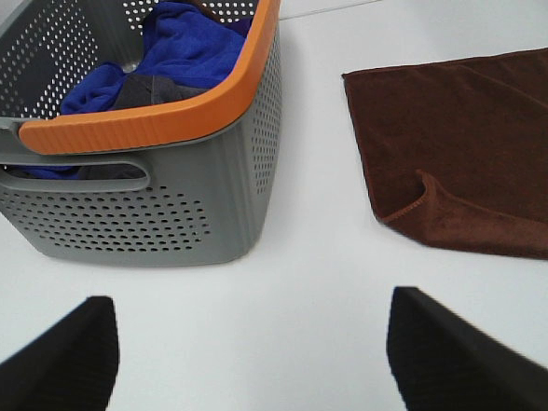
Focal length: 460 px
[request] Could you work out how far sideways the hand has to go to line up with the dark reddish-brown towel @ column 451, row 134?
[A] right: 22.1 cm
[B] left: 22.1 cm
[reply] A
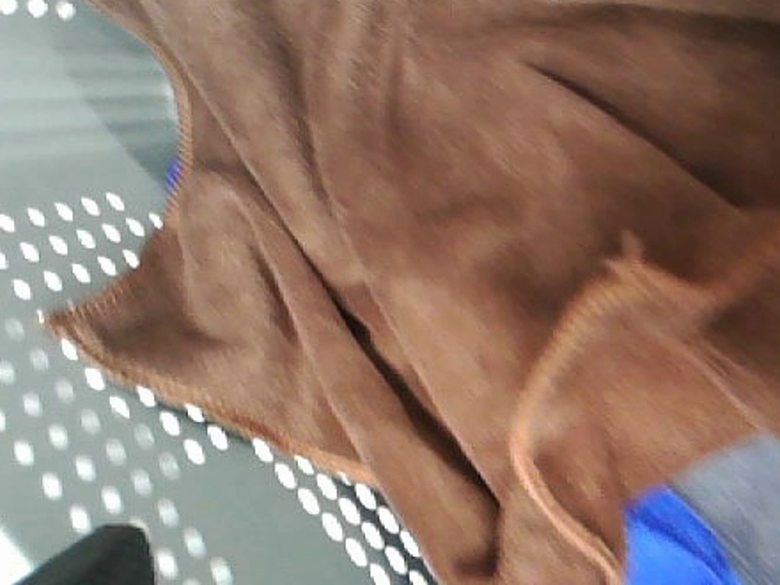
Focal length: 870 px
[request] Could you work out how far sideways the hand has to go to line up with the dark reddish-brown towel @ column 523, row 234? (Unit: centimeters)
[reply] right: 1.1 cm
